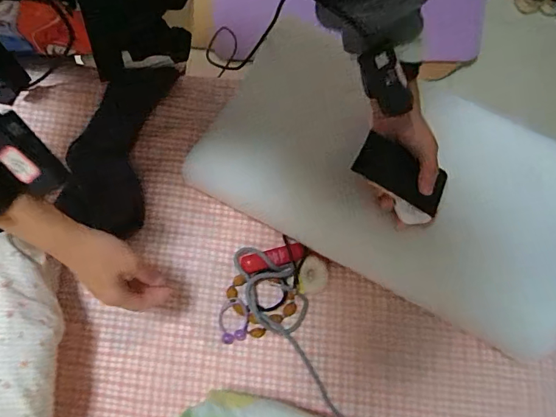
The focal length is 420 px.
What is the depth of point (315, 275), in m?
0.565
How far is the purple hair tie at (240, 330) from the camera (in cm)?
56.9
